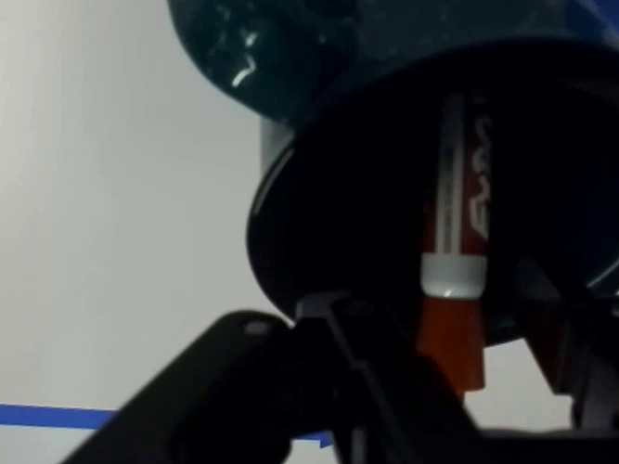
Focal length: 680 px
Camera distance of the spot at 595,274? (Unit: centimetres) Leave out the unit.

17.5

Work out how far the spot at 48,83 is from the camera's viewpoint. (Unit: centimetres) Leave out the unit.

22.6

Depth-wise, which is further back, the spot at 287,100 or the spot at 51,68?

spot at 51,68

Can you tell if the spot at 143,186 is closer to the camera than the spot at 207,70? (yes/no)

no

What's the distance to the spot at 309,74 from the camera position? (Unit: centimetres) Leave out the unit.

13.3

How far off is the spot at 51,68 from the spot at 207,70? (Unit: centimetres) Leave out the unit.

10.9

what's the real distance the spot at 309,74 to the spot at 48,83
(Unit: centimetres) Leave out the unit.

12.8

